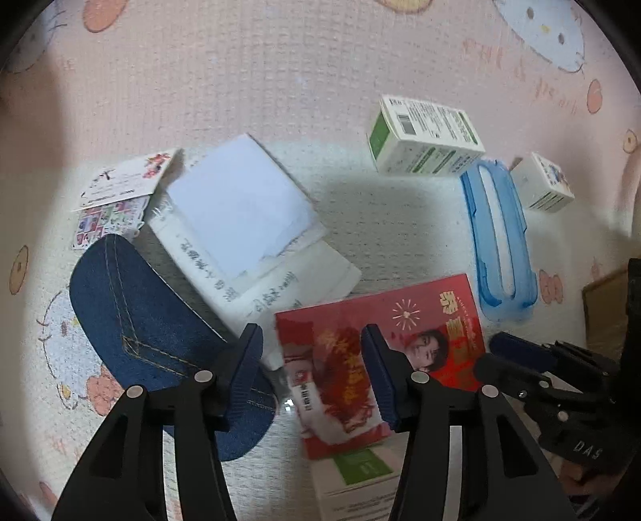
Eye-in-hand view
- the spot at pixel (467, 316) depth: 13.8 cm.
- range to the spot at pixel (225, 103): 14.5 cm.
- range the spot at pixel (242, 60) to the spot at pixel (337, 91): 7.5 cm.
